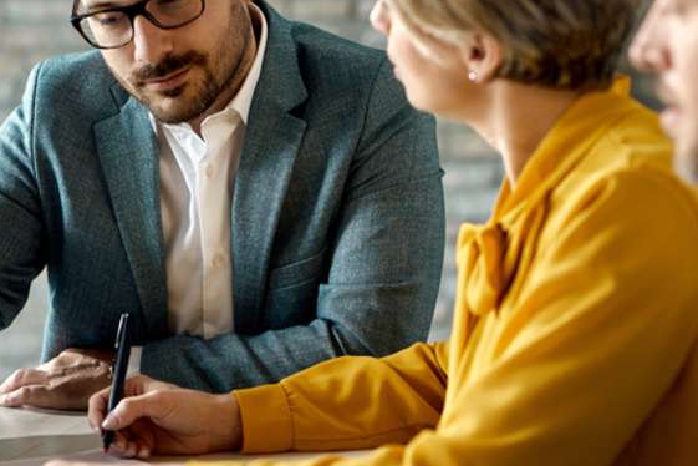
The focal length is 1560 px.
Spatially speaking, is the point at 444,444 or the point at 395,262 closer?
the point at 444,444

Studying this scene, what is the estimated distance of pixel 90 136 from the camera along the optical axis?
84.8 inches

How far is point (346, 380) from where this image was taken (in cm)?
166

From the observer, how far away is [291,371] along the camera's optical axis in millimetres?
1914

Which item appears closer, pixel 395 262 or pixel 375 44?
pixel 395 262

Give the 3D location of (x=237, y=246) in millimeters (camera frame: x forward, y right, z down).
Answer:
(2090, -150, 18)

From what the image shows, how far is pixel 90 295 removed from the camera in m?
2.12

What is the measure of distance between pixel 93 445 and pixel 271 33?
74 centimetres

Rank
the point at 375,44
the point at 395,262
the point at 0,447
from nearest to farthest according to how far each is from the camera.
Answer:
the point at 0,447 < the point at 395,262 < the point at 375,44

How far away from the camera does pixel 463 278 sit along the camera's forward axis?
146cm

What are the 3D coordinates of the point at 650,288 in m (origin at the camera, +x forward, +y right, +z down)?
(1.24, 0.24, 0.04)

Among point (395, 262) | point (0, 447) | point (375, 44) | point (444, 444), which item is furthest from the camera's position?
point (375, 44)

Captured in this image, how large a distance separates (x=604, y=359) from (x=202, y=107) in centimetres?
100

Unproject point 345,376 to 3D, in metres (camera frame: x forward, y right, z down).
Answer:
(1.67, 0.00, 0.15)

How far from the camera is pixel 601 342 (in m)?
1.23

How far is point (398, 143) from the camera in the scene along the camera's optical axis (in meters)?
2.10

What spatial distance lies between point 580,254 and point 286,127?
35.8 inches

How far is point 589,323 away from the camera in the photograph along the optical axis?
123 centimetres

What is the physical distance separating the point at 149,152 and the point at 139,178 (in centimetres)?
4

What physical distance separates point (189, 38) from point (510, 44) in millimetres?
773

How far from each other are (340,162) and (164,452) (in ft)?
1.93

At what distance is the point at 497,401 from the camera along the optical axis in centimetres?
122

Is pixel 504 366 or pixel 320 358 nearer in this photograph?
pixel 504 366
